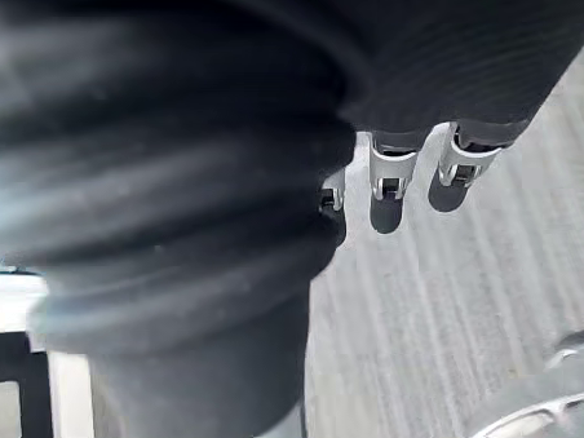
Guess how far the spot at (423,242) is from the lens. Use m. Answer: 0.695 metres
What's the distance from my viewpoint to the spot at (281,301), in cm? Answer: 6.0 centimetres
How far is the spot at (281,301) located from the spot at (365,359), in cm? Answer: 74.3 centimetres
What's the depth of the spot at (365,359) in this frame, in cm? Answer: 74.0 centimetres
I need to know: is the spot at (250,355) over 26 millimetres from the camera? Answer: yep
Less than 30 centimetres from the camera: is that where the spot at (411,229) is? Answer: nope
